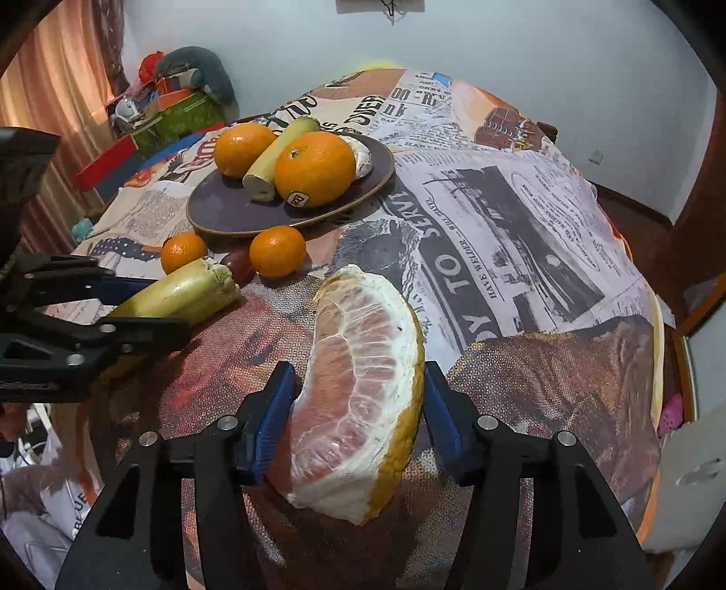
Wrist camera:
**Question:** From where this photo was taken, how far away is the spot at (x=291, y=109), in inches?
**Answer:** 15.9in

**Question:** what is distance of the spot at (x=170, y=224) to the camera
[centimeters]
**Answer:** 22.8cm

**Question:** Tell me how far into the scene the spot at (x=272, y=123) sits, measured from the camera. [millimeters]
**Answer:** 386mm

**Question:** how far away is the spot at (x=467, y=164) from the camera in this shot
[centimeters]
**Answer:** 24.1cm

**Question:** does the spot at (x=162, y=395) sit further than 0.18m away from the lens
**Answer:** no

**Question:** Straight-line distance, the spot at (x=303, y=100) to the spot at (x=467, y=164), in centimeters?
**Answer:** 36.3cm

